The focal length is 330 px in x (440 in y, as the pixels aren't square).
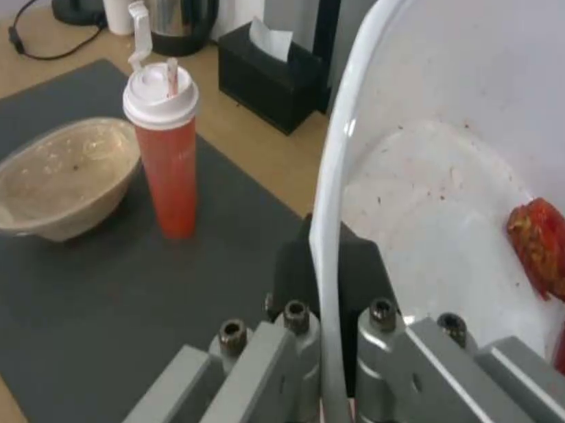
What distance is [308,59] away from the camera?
72.5 cm

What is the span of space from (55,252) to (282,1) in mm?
612

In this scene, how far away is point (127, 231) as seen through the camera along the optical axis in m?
0.53

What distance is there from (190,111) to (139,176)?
0.23 metres

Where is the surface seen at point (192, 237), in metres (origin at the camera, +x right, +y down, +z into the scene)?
(-0.143, 0.032, 0.538)

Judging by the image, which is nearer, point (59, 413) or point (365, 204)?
point (365, 204)

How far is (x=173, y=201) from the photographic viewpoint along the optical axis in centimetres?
48.6

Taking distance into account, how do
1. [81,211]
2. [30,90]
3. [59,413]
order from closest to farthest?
[59,413] → [81,211] → [30,90]

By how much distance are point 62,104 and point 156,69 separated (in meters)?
0.37

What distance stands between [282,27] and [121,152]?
0.47 m

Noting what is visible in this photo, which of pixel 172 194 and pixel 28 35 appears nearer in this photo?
pixel 172 194

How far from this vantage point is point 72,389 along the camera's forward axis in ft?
1.30

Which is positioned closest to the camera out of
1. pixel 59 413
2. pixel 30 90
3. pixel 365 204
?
pixel 365 204

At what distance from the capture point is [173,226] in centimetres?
52.0

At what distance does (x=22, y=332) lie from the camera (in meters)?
0.42

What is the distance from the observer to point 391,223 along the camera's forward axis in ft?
0.59

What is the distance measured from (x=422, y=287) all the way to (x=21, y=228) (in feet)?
1.55

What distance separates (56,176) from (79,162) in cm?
3.6

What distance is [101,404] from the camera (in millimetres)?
391

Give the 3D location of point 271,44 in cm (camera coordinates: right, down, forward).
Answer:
(-2.3, -27.0, 71.6)

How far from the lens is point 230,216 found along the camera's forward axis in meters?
0.57

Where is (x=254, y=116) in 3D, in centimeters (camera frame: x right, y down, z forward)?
(-6.0, -15.9, 74.3)

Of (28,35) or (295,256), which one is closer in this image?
(295,256)
